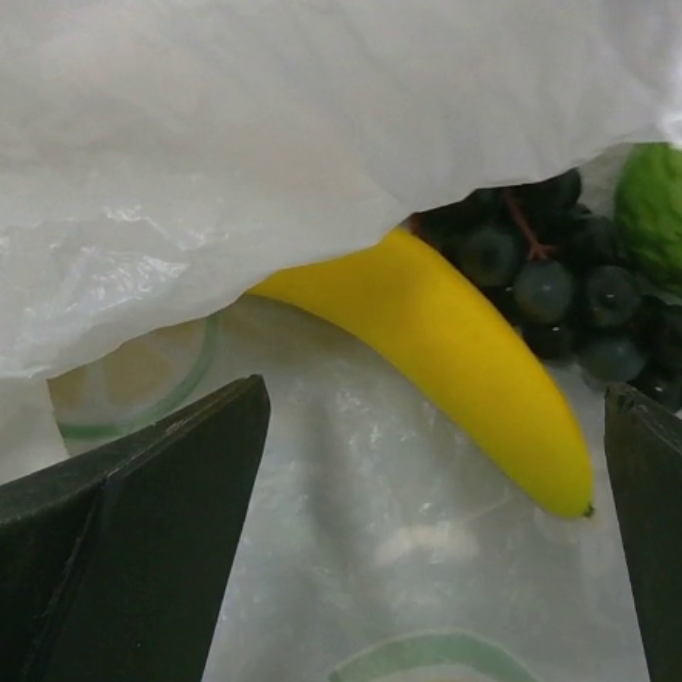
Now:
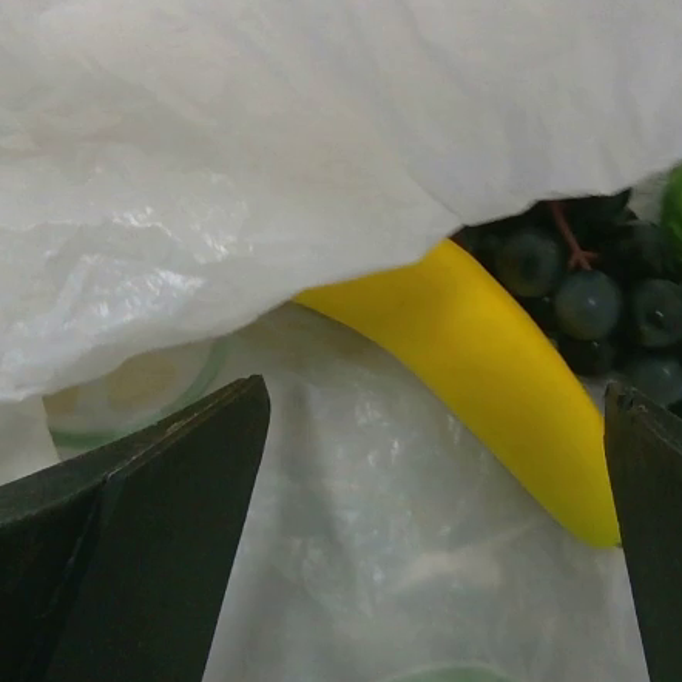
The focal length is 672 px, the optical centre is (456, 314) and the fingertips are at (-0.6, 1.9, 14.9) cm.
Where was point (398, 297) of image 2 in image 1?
[367, 285]
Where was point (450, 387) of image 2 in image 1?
[421, 372]
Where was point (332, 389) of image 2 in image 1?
[314, 379]
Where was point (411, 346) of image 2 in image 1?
[382, 333]
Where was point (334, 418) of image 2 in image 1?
[317, 406]
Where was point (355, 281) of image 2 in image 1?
[322, 265]
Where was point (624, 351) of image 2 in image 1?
[581, 333]
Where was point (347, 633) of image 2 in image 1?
[335, 603]
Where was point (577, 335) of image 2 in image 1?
[537, 320]
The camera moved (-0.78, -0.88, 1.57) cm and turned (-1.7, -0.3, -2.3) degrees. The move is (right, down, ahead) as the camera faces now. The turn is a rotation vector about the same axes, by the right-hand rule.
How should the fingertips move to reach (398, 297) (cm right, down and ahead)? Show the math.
Match in image 1: (367, 285)
Lens distortion: small
Corrected for the turn = (367, 285) rotated by (1.7, 0.3, 2.3) degrees = (372, 262)
Disparity in y = 262 - 297 = -35 px
Pixels from centre = 262 - 314 = -52 px
Depth = (focal length * move down - pixels from centre * move ahead) / disparity = (672 * (-0.88) - (-52) * 1.57) / (-35) = (-591.36 - (-81.64)) / (-35) = -509.72 / (-35) = 14.6 cm
Right of the camera = (x - centre x) * depth / focal length = (398 - 456) * 14.6 / 672 = -1.3 cm
Down from the camera = (y - centre y) * depth / focal length = (297 - 314) * 14.6 / 672 = -0.4 cm
From the fingertips = (right, down, depth) - fingertips = (-1.3, -0.4, 14.6) - (-0.6, 1.9, 14.9) = (-0.7, -2.3, -0.3) cm
Would closing now pinch that exact spot? maybe
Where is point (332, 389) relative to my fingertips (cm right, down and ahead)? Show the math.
Match in image 1: (314, 379)
Lens distortion: small
Corrected for the turn = (314, 379) rotated by (1.7, 0.3, 2.3) degrees = (316, 353)
Disparity in y = 353 - 389 = -36 px
Pixels from centre = 353 - 314 = 39 px
Depth = (focal length * move down - pixels from centre * move ahead) / disparity = (672 * (-0.88) - 39 * 1.57) / (-36) = (-591.36 - 61.23) / (-36) = -652.59 / (-36) = 18.1 cm
Right of the camera = (x - centre x) * depth / focal length = (332 - 456) * 18.1 / 672 = -3.3 cm
Down from the camera = (y - centre y) * depth / focal length = (389 - 314) * 18.1 / 672 = 2.0 cm
From the fingertips = (right, down, depth) - fingertips = (-3.3, 2.0, 18.1) - (-0.6, 1.9, 14.9) = (-2.7, 0.1, 3.2) cm
Would closing now pinch that exact spot? no
